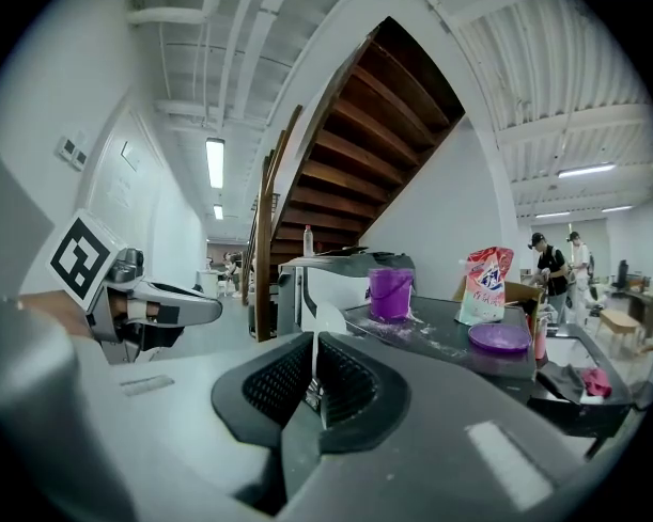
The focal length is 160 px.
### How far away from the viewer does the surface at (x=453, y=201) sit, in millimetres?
1267 mm

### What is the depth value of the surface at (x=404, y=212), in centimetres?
168.6 cm

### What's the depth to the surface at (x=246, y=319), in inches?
100.8 in

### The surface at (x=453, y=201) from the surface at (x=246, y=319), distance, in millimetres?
3321 mm

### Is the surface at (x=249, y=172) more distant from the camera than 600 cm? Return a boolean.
false

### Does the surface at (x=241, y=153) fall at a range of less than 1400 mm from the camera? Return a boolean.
false

